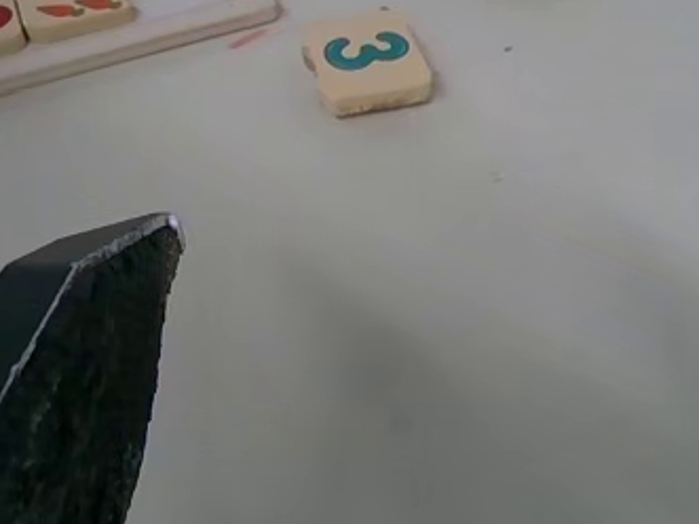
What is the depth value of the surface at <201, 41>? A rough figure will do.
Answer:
22 centimeters.
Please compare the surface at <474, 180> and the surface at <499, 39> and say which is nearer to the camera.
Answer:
The surface at <474, 180>.
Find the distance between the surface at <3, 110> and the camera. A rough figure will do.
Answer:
21 centimeters.
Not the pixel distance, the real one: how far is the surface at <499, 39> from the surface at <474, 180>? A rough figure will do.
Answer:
6 centimeters.
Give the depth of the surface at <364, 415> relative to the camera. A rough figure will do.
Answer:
14 centimeters.
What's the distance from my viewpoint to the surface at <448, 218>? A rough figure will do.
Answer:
18 centimeters.
